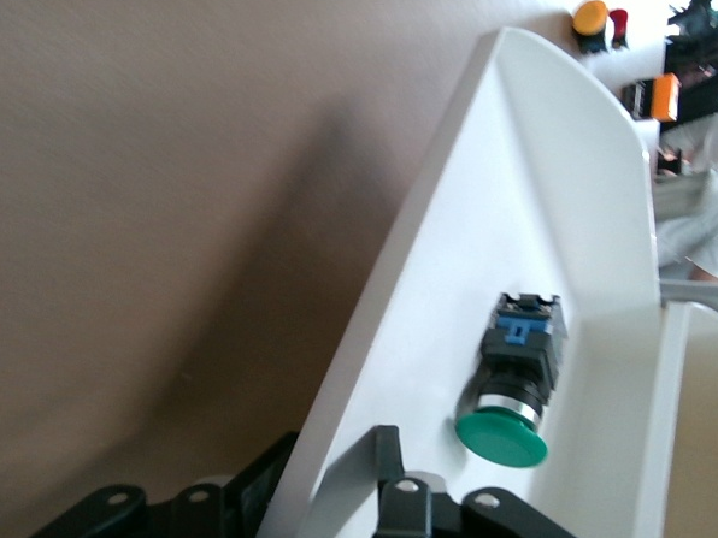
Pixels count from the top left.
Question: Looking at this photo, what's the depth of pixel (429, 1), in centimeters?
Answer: 31.0

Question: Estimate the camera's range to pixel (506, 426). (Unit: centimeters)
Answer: 18.2

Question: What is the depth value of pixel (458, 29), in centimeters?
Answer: 34.4

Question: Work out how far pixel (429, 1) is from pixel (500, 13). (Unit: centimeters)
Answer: 12.3

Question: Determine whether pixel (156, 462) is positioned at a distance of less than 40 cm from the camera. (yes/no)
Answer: yes

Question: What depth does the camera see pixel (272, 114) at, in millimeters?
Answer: 217

